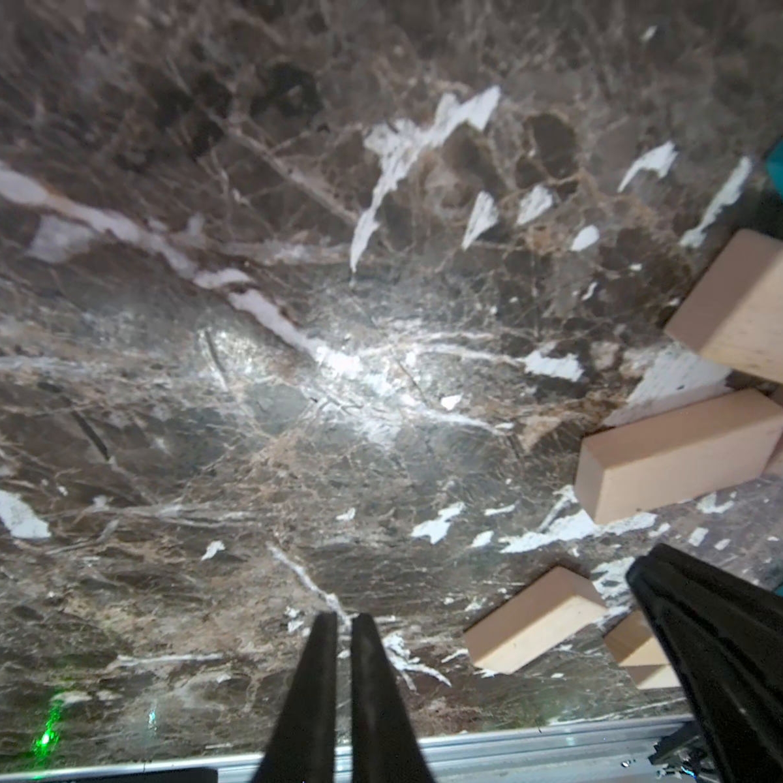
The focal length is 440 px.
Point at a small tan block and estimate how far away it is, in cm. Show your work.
Position in the image: (560, 601)
Edges: (471, 658), (592, 583)
Size in pixels = √((592 - 471)² + (658 - 583)²) = 142 px
Actual size ≈ 6.3 cm
Depth = focal length · actual size / size in pixels = 440 · 6.3 / 142 = 19.5 cm
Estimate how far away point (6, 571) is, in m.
0.139
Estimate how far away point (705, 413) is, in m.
0.142
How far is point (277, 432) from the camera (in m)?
0.125
